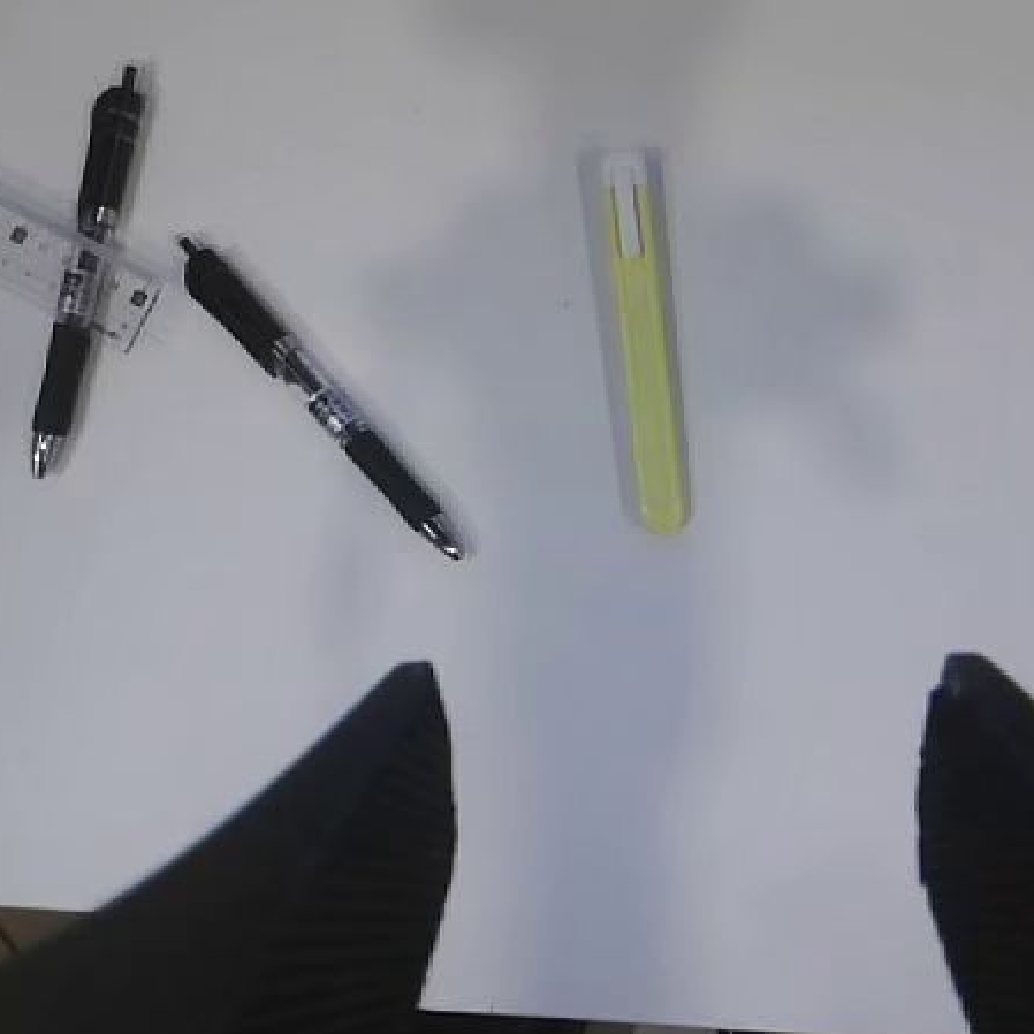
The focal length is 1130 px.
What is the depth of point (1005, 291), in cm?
37.4
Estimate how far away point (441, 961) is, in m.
0.377
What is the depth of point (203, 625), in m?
0.392
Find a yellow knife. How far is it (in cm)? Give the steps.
Position in the image: (650, 337)
Edges: (625, 154), (666, 534)
Size in the image = sqrt((666 - 625)^2 + (534 - 154)^2) = 382 px
True size: about 12.8 cm
Depth = focal length * true size / size in the image = 1130 * 12.8 / 382 = 37.9 cm
